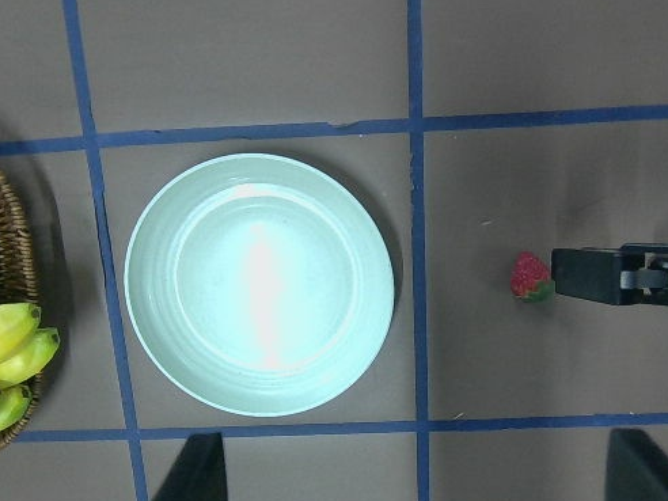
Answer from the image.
From the camera's view, which side of the gripper is the strawberry at pixel (531, 284) on, left or right? -> Right
Which half, top or bottom, does the strawberry at pixel (531, 284) occupy after the frame is given a three-quarter turn clockwise? -> Top
